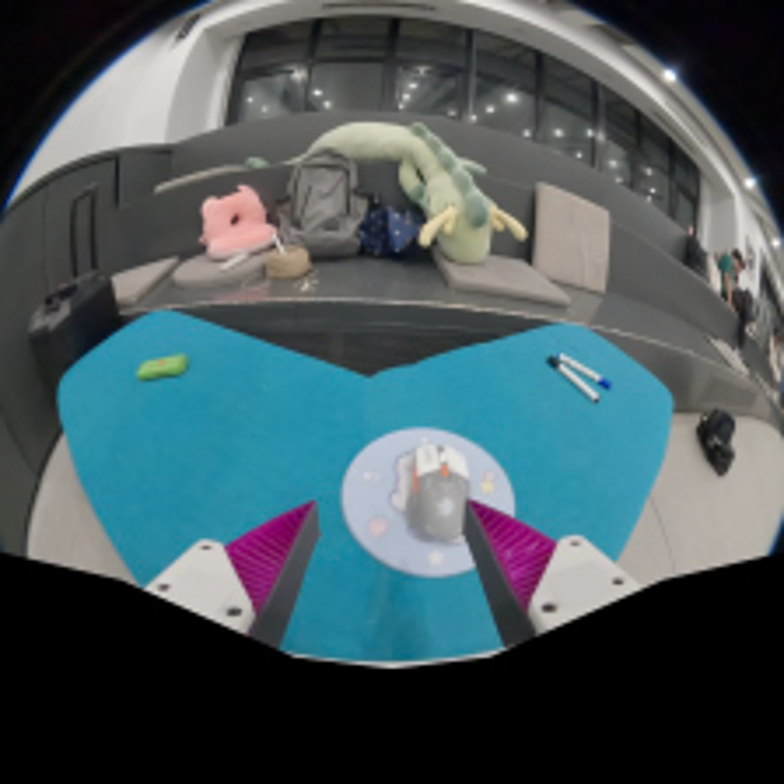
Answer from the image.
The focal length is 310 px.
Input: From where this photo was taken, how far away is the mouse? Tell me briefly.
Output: Estimated at 0.300m.
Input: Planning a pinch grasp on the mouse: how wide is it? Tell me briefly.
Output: roughly 0.057m
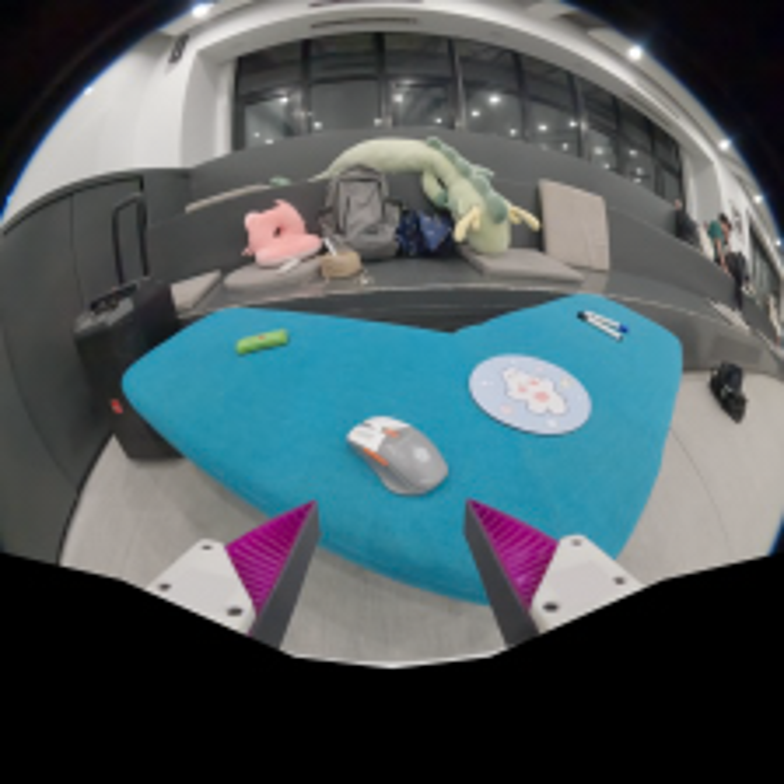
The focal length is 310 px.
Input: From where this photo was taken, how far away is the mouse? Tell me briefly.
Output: Estimated at 0.308m.
